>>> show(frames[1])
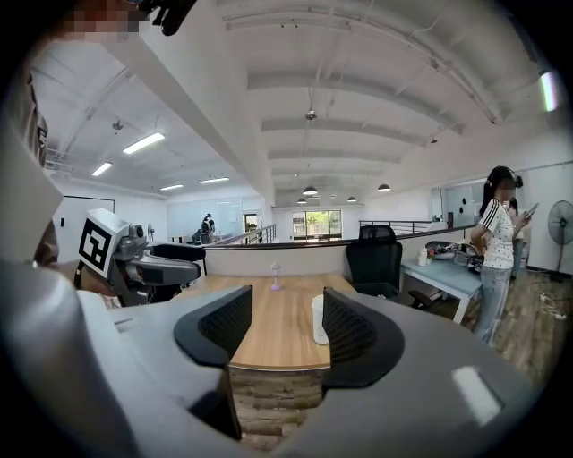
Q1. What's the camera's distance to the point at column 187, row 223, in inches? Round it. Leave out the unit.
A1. 213

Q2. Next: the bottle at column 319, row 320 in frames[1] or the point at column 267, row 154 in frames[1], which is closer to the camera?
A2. bottle at column 319, row 320 in frames[1]

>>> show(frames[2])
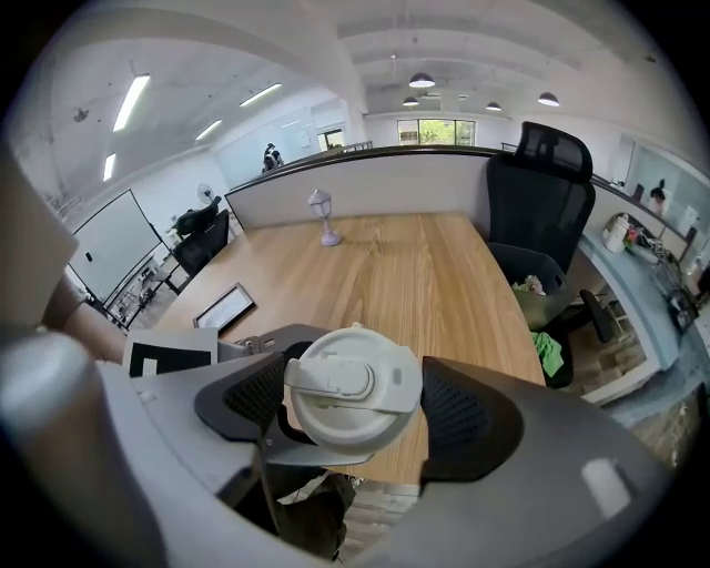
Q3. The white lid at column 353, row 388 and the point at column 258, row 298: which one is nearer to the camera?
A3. white lid at column 353, row 388

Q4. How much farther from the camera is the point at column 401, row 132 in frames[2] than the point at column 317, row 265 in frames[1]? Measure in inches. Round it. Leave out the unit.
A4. 125

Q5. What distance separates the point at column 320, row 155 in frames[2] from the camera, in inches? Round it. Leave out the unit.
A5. 79

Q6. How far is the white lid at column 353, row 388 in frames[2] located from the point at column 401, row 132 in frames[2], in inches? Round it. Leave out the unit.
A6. 258

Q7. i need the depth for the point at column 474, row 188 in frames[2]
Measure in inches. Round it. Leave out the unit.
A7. 21

